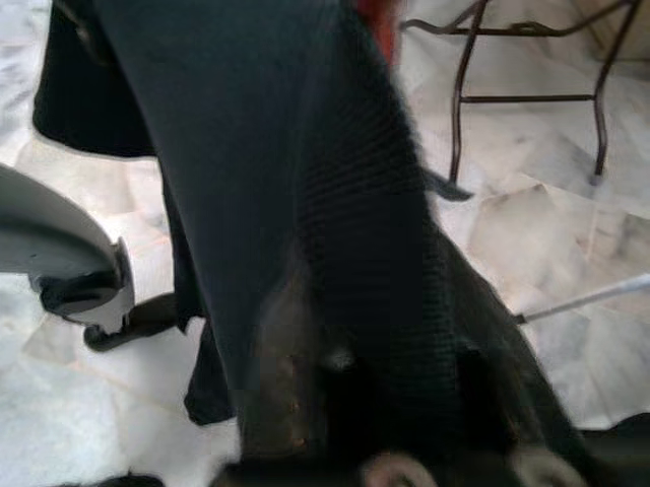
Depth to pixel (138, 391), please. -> around 29.2 inches
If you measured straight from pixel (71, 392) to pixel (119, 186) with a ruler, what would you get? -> around 16.8 inches
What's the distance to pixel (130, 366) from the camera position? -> around 29.8 inches
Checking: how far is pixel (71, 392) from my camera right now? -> around 28.6 inches
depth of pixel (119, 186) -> around 35.3 inches
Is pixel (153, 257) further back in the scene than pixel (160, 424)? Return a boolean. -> true
